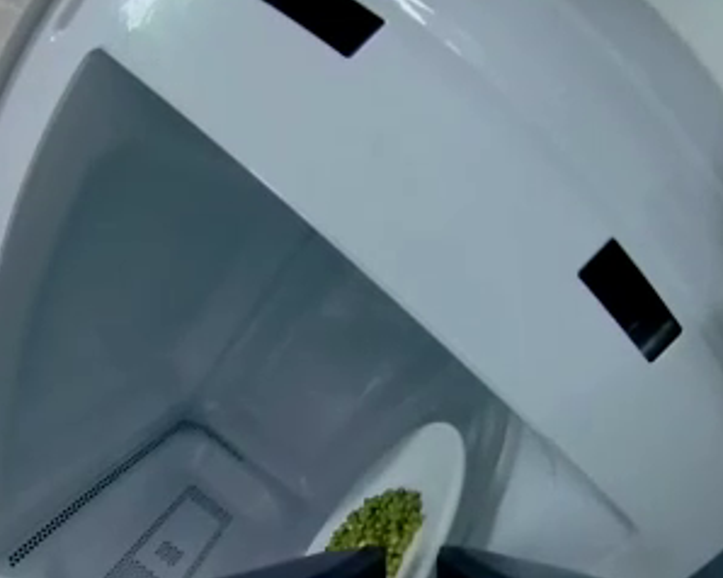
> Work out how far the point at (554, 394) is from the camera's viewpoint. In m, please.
0.063 metres from the camera.
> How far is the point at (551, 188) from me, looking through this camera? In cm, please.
Close to 5.8 centimetres.
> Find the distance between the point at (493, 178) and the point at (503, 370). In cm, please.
Around 3.5 centimetres.
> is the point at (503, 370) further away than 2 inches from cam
yes
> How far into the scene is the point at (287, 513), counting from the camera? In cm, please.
Close to 34.5 centimetres.
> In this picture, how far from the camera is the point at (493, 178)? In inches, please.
The point at (493, 178) sits about 2.4 inches away.
